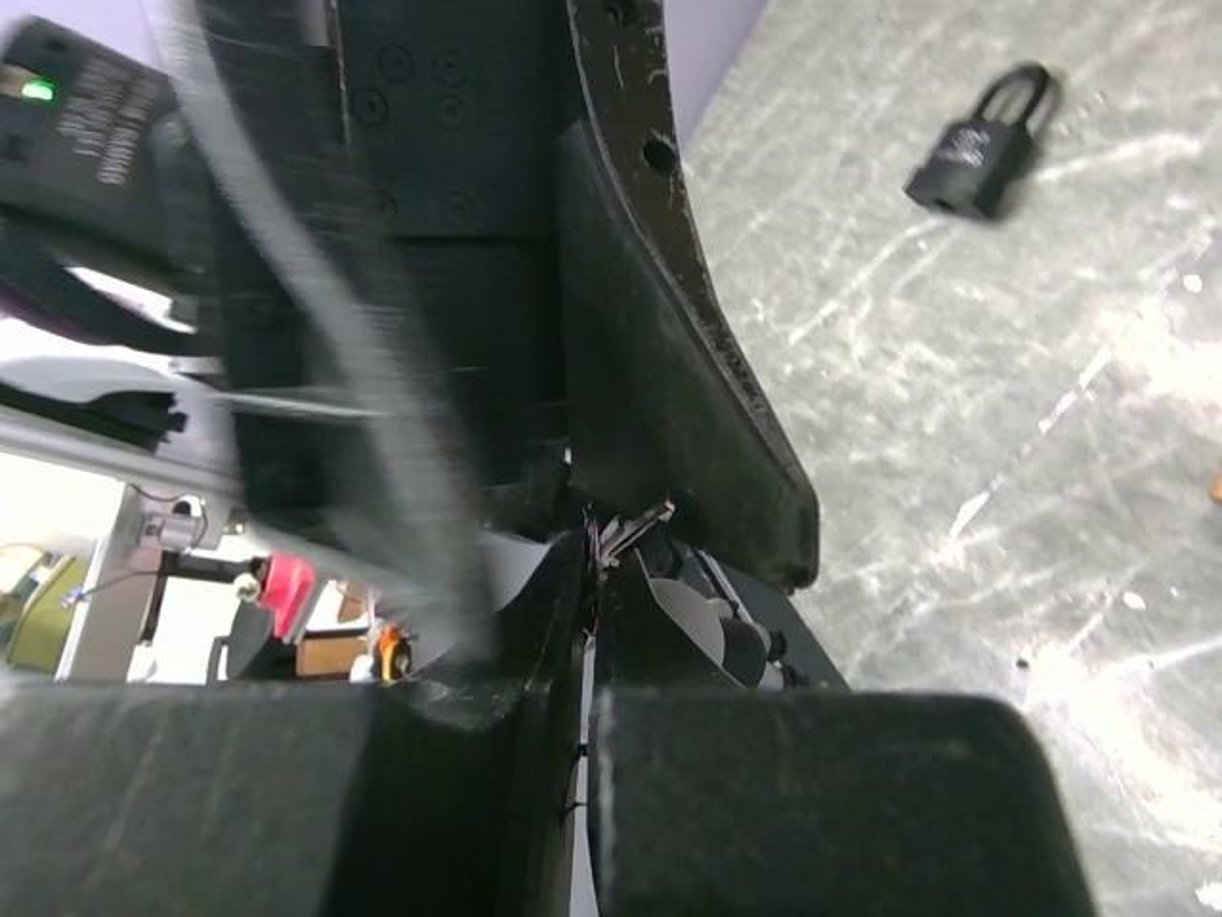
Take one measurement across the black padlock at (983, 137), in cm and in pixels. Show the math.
True span ≈ 4.7 cm
Opposite edges: (959, 121), (1027, 166)
Span in the image = √((1027 - 959)² + (166 - 121)²) = 82 px
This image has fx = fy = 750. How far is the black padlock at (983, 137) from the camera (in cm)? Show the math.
Depth = focal length · true span / span in the image = 750 · 4.7 / 82 = 43.0 cm
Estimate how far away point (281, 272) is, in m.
0.126
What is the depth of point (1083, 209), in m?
0.381
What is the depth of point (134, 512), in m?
0.876
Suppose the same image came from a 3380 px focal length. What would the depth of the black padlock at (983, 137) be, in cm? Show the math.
Depth = focal length · true span / span in the image = 3380 · 4.7 / 82 = 193.7 cm
